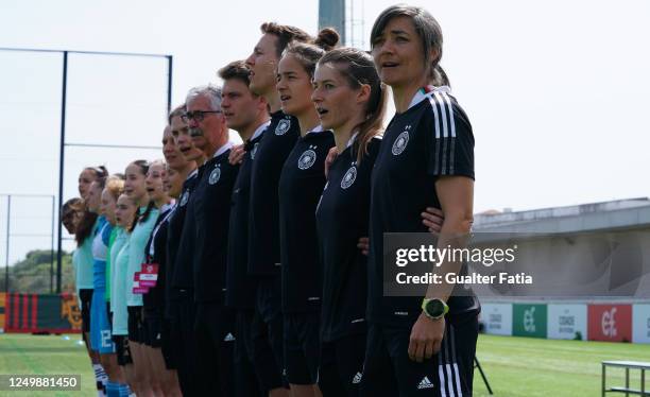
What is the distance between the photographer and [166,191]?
748 centimetres

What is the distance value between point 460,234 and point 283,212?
134cm

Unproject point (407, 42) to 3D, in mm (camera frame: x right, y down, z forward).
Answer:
(289, -545, 3711)

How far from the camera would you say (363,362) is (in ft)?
12.6

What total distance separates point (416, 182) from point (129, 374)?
5.24 m

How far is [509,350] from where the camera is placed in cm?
2375

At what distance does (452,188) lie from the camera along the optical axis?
133 inches

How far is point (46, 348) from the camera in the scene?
21.0 m

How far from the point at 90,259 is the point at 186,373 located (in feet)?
16.2

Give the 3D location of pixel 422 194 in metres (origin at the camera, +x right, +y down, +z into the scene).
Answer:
(0.32, -0.01, 3.47)

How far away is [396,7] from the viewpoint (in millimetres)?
3752

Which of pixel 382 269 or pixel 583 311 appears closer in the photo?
pixel 382 269

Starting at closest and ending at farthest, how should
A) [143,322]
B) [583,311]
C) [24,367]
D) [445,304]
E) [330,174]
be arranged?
[445,304] < [330,174] < [143,322] < [24,367] < [583,311]

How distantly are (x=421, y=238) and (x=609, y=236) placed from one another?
3172 cm

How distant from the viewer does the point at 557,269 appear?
3559 centimetres

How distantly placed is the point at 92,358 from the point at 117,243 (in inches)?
90.8

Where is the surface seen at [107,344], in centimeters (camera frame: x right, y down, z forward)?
(-193, 130, 941)

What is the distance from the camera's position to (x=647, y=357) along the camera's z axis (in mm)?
20328

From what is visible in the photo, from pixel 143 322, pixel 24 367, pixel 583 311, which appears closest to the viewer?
pixel 143 322

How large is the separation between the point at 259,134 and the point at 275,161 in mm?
558

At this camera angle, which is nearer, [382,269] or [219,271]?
[382,269]

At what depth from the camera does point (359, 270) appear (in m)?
3.93

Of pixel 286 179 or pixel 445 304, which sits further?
pixel 286 179
